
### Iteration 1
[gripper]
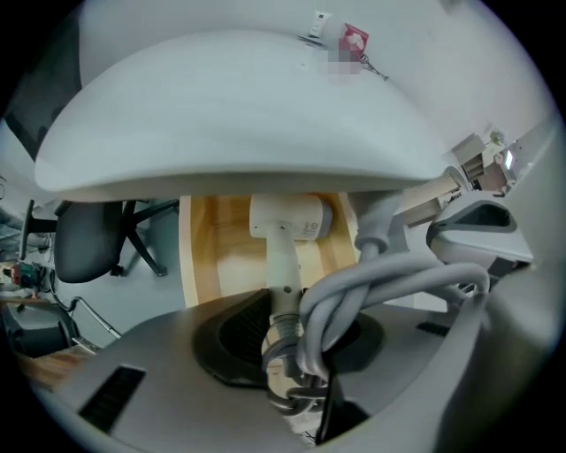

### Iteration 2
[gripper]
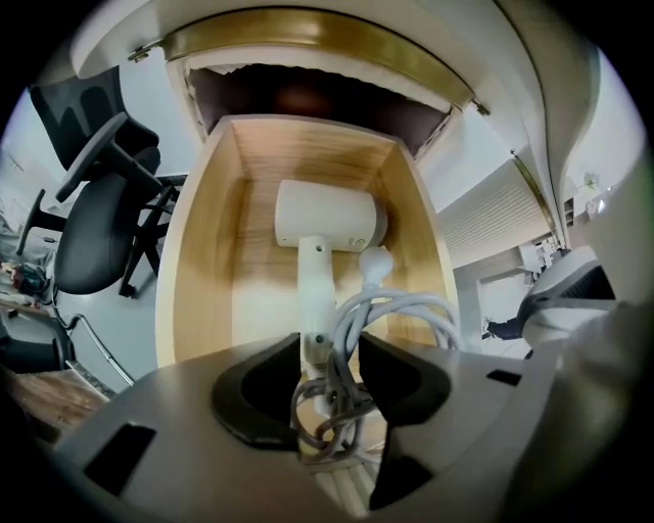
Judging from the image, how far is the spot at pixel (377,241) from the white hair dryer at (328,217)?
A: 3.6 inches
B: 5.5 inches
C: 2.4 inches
C: 2.4 inches
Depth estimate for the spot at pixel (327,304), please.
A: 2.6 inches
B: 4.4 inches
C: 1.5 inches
B: 4.4 inches
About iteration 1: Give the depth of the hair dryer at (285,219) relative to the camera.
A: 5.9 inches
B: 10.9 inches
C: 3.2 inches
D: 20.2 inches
A: 5.9 inches
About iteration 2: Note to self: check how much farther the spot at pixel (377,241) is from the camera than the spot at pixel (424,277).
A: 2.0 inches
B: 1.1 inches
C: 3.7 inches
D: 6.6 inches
B: 1.1 inches
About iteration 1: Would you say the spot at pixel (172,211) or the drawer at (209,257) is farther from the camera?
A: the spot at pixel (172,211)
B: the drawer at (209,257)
A: the spot at pixel (172,211)
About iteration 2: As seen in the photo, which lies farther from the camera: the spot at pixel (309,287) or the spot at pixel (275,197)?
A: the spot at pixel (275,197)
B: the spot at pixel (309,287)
A: the spot at pixel (275,197)
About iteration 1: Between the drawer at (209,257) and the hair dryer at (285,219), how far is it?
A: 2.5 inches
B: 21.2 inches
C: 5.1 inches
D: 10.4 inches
C: 5.1 inches
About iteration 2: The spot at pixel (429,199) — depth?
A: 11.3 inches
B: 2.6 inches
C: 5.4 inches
C: 5.4 inches
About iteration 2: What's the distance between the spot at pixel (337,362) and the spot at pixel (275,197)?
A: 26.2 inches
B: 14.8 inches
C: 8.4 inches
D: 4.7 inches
C: 8.4 inches
